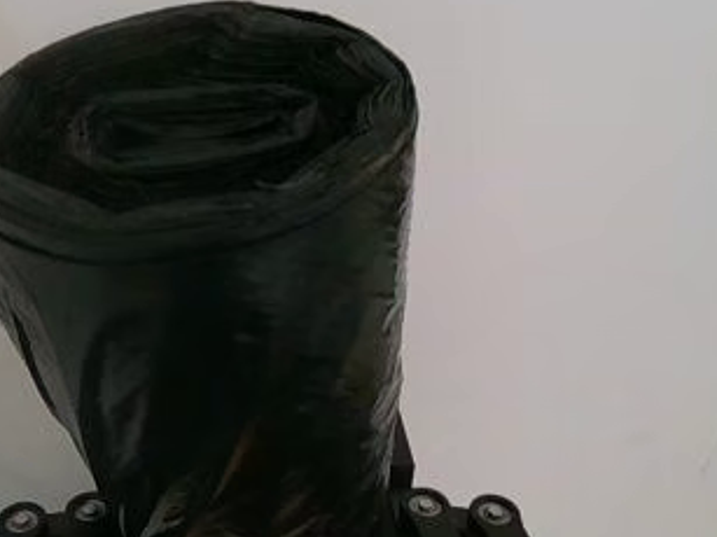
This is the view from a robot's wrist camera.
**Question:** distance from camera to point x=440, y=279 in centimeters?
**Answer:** 25.7

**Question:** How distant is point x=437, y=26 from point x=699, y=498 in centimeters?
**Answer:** 30.5

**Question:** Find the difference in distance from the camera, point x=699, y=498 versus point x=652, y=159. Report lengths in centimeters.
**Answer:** 12.5

